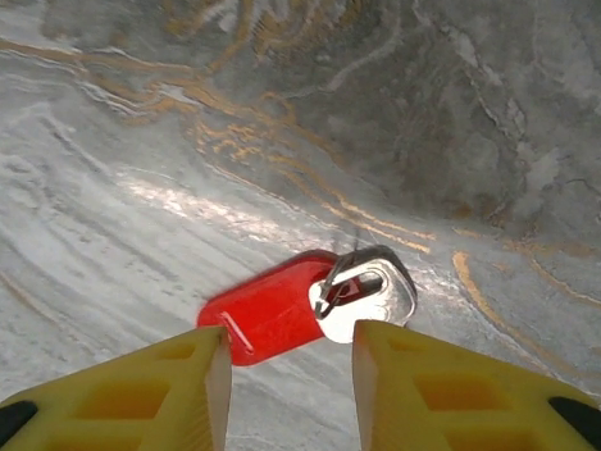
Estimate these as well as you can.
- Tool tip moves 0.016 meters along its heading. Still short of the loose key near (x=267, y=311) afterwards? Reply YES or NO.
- YES
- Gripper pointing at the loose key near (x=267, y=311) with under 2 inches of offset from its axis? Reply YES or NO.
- YES
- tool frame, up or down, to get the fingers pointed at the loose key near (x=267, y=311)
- down
